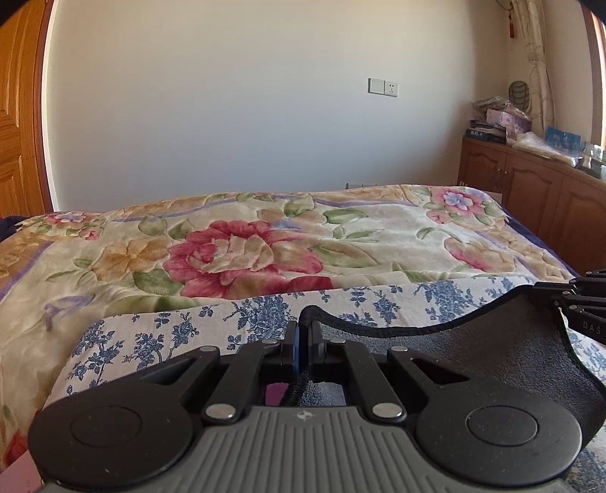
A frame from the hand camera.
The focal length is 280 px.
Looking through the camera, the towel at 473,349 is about 19.6 cm away.
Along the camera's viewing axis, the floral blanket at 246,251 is 48.3 cm out.
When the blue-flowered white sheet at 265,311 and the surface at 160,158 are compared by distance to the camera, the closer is the blue-flowered white sheet at 265,311.
